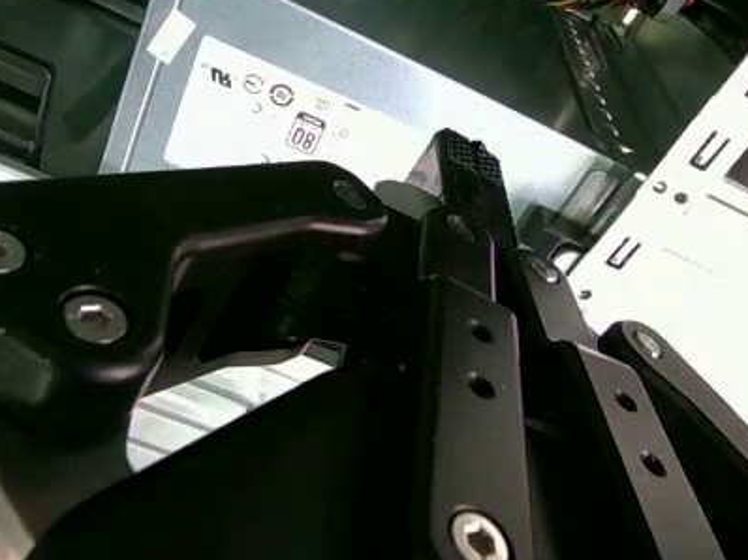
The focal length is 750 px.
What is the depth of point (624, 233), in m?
0.209
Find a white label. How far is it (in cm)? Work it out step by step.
Position in the image: (175, 29)
Edge pixels: (156, 59), (185, 16)
Apparent span = √((185 - 156)² + (59 - 16)²) = 52 px
Physical span ≈ 1.5 cm
Distance from the camera = focal length × physical span / apparent span = 750 × 1.5 / 52 = 21.6 cm
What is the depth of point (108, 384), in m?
0.068
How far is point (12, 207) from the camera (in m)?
0.080
